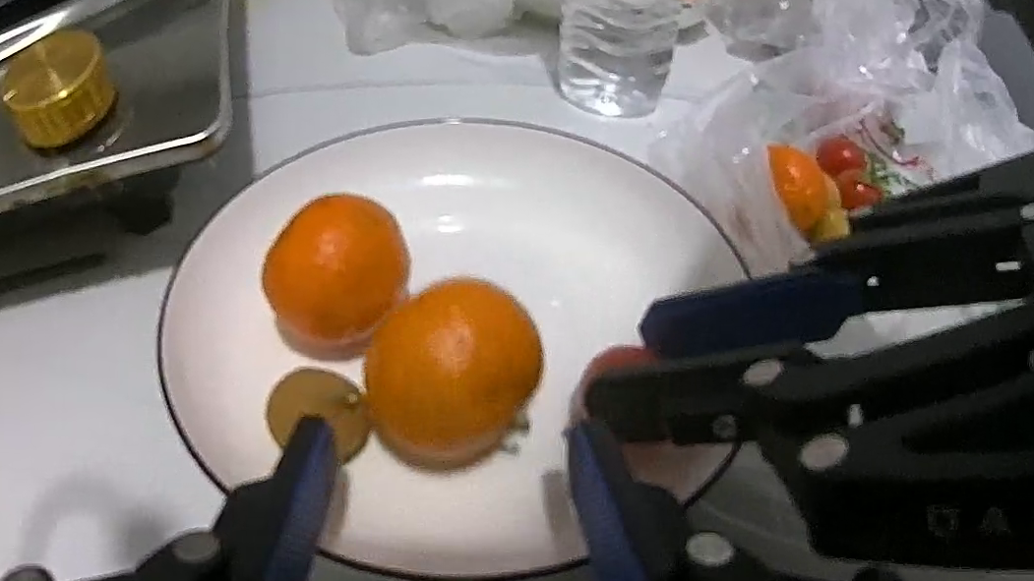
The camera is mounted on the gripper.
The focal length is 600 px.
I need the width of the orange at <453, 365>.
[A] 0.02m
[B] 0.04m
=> B
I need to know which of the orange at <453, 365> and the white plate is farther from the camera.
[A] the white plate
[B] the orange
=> A
